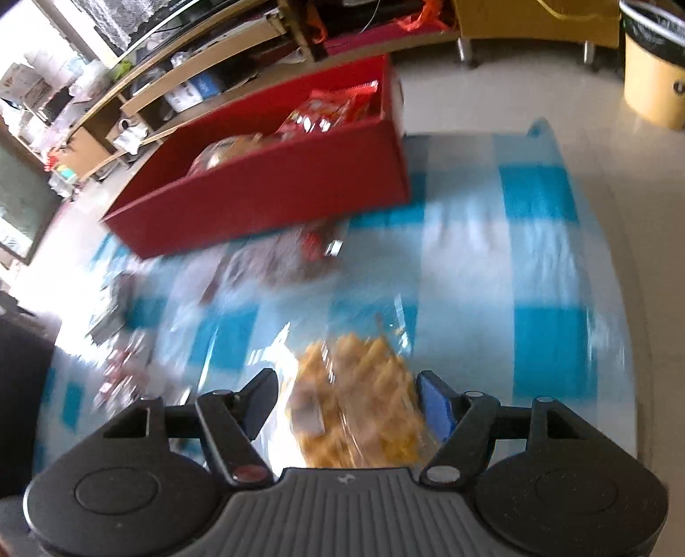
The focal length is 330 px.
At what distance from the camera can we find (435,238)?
0.204 m

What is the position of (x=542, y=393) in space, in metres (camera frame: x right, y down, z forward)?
(0.102, 0.057, 0.138)

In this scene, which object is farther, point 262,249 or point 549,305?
point 262,249

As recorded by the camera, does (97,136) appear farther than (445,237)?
Yes

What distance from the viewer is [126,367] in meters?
0.227

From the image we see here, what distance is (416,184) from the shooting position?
0.236 metres

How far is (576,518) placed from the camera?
3.3 cm

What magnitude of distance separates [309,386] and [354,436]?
2.6 centimetres

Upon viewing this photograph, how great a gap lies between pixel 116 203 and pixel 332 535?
351 millimetres

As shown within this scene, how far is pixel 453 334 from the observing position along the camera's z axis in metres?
0.170

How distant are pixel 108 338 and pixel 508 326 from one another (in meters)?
0.346

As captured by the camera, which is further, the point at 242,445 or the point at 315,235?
the point at 315,235

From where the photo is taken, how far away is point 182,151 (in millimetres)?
369

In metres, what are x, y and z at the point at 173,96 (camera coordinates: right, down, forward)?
(-0.604, -0.662, 0.939)

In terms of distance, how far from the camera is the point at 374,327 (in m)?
0.190

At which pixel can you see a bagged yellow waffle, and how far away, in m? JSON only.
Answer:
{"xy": [360, 403], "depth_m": 0.116}

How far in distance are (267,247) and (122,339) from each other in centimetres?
17.7

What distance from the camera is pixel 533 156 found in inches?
8.21
